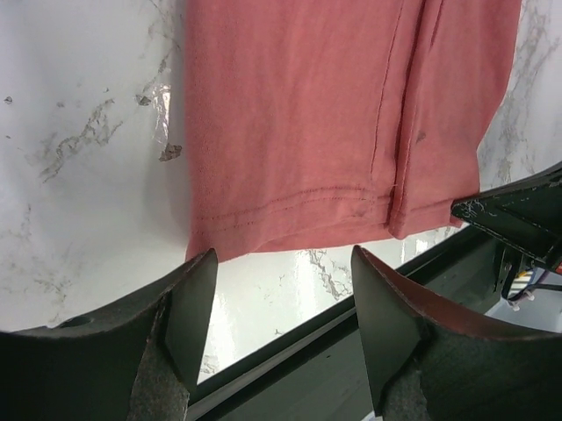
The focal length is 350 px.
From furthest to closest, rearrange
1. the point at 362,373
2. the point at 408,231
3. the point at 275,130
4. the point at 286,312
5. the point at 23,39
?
1. the point at 362,373
2. the point at 408,231
3. the point at 286,312
4. the point at 275,130
5. the point at 23,39

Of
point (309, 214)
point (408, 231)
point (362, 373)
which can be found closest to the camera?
point (309, 214)

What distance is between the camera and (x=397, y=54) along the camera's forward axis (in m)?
0.217

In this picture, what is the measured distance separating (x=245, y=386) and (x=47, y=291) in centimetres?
14.4

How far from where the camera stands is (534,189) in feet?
0.871

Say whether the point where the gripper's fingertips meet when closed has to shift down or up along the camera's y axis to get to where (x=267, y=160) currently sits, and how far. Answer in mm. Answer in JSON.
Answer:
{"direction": "up", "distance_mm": 46}

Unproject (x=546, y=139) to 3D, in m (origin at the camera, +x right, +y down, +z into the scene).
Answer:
(0.307, -0.086, 0.400)

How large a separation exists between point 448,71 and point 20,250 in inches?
10.80

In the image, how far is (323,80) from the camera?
19.0cm

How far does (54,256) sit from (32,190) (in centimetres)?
2.9

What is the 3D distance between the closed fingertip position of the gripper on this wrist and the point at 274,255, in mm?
61

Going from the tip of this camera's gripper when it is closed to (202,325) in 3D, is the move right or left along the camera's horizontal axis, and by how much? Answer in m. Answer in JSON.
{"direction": "left", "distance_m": 0.028}

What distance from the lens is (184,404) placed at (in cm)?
10.3

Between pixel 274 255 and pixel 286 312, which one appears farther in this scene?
pixel 286 312

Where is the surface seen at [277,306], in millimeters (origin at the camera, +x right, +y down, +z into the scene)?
(-6, 62, 224)

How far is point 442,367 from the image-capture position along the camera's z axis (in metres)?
0.063

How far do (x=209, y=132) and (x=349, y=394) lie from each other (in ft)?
0.865

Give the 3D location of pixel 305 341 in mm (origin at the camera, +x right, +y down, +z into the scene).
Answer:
(14, 97, 256)

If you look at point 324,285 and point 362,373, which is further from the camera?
point 362,373

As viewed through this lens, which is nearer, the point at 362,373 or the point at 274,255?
the point at 274,255

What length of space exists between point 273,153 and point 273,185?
1.7cm

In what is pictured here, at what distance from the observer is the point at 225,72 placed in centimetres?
15.4

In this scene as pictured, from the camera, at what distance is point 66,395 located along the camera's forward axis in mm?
54

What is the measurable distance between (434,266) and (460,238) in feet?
0.154

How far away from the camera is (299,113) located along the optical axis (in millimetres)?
187

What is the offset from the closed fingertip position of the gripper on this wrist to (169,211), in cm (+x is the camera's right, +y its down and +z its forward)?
(-5.4, -1.9, 1.4)

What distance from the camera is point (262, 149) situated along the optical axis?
17.6 cm
